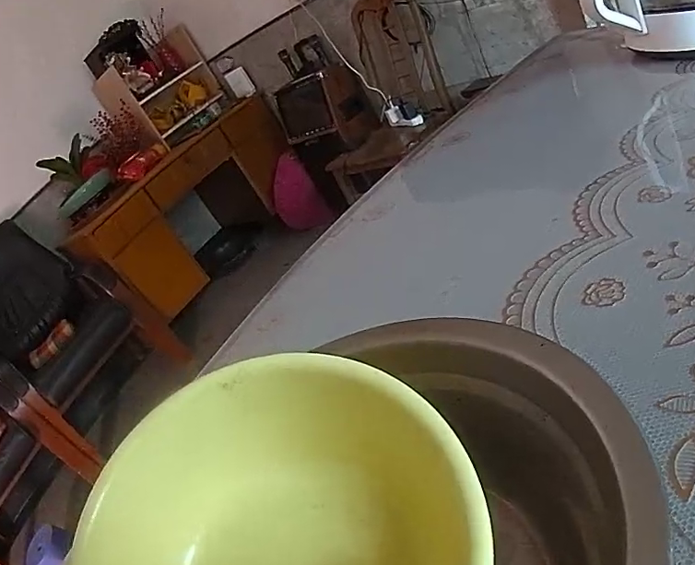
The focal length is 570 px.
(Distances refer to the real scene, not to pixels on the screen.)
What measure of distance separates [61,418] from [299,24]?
6.502 feet

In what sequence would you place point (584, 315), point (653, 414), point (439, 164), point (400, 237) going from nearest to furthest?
point (653, 414)
point (584, 315)
point (400, 237)
point (439, 164)

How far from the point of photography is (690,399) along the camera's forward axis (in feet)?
0.552

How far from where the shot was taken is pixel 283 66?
2.678 m

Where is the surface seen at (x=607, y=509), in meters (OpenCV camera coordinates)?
(0.057, 0.048, 0.108)

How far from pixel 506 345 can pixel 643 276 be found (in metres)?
0.116

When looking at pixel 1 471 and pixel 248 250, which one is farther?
pixel 248 250

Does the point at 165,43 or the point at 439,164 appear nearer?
the point at 439,164

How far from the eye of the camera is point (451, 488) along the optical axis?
0.121m

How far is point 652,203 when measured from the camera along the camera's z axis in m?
0.278

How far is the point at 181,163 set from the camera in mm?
2672

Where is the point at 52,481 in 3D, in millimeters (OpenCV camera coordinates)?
(-1481, 836, 2389)

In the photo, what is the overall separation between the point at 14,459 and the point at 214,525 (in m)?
2.410

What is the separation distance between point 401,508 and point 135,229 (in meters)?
2.577

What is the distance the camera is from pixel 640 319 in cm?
21.3

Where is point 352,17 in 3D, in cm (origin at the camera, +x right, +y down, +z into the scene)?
(-2.8, -113.2, 221.5)

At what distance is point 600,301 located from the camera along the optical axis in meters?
0.233

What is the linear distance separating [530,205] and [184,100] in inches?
120.59

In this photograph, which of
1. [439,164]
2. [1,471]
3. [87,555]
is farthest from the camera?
[1,471]

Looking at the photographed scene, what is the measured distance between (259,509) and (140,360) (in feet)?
9.193

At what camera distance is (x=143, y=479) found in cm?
15.5

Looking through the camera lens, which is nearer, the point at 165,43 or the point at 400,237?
the point at 400,237

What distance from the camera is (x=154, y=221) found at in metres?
2.578
